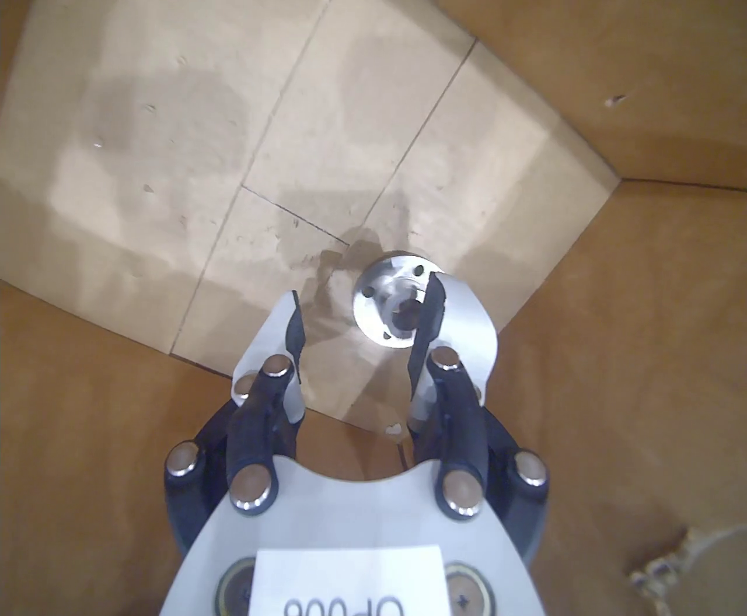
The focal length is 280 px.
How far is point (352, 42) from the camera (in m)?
0.11
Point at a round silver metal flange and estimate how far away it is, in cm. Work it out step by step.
Location: (390, 291)
Edges: (373, 340), (408, 254)
Apparent size = √((408 − 373)² + (340 − 254)²) = 93 px
Real size ≈ 5.5 cm
Distance from the camera = focal length × real size ÷ apparent size = 280 × 5.5 ÷ 93 = 16.6 cm
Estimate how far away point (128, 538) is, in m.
0.09
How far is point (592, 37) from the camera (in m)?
0.08
